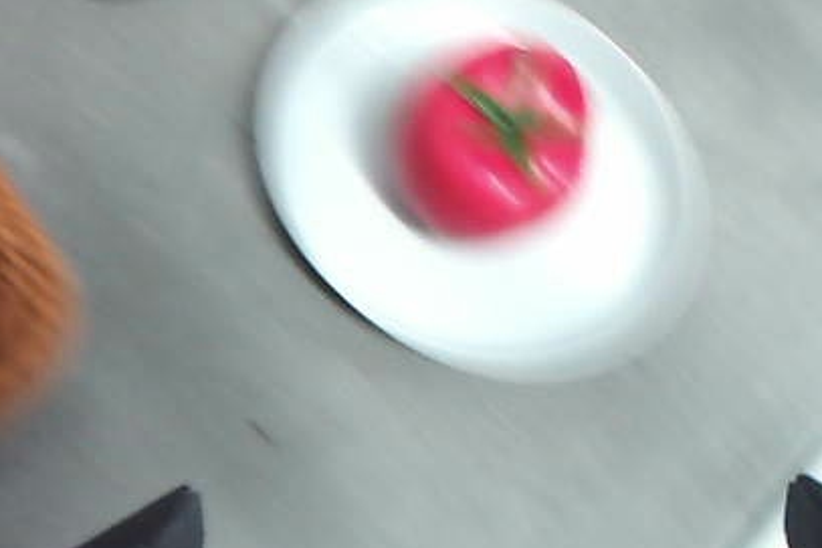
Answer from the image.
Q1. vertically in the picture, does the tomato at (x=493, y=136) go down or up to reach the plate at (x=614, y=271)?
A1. Down

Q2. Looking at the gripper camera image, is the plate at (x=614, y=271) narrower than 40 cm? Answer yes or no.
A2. Yes

